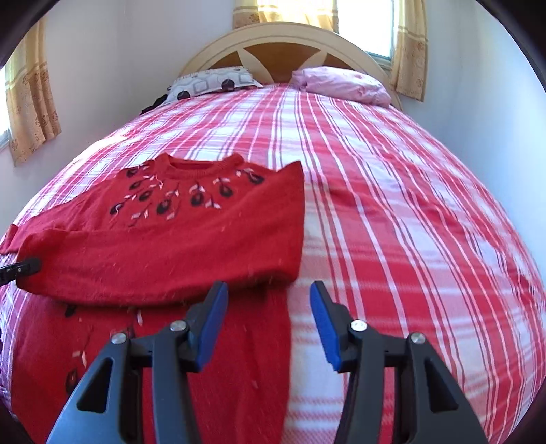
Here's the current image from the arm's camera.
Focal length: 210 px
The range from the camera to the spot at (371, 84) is 91.9 centimeters.
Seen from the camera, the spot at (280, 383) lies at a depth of 11.5 centimeters.
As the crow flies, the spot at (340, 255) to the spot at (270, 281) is 8.6 centimeters.
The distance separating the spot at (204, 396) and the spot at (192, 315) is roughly 8.4 centimeters.
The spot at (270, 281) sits 16.9 centimeters from the camera.
